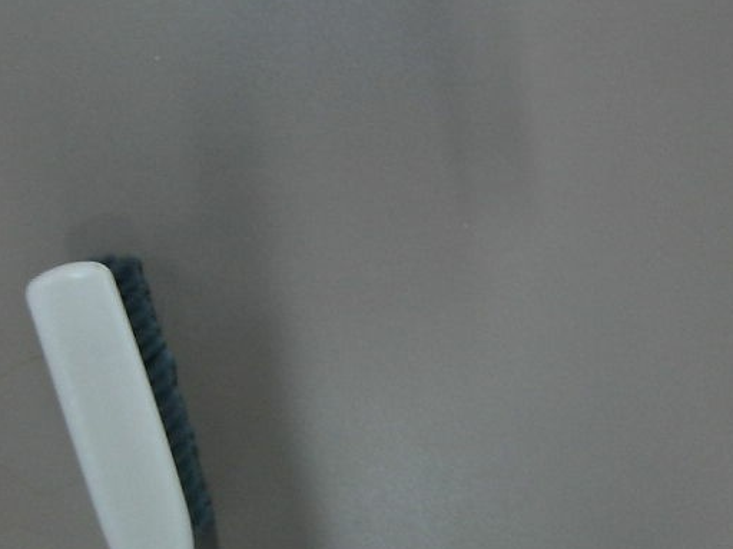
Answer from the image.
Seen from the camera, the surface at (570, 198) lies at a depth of 33 centimetres.
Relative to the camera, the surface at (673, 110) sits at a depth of 33 centimetres.
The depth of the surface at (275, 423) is 34 centimetres.
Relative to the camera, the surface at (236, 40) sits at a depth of 33 centimetres.
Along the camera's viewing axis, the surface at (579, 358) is 34 centimetres out.
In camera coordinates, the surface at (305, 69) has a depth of 33 centimetres.
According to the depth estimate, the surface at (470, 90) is 33 centimetres from the camera.
